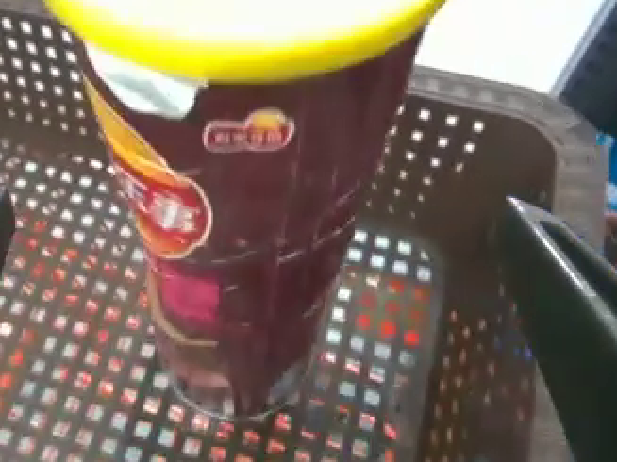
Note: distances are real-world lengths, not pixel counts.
Q1. From the point at 402,208, how far is the point at 204,400? Reply in plain English.
A1. I get 0.130 meters.

Q2. So how far away from us is the point at 204,400 in this picture? Reply in plain English.
A2. Somewhere near 0.228 meters.

Q3. Tell me how far into the scene the point at 608,406 sits, measured from the camera. Reply in plain English.
A3. Approximately 0.098 meters.

Q4. Estimate depth: the point at 470,172. Reply in plain English.
A4. I'd say 0.275 meters.

Q5. What distance separates the point at 425,429 from the camera? Reply in plain English.
A5. It's roughly 0.260 meters from the lens.

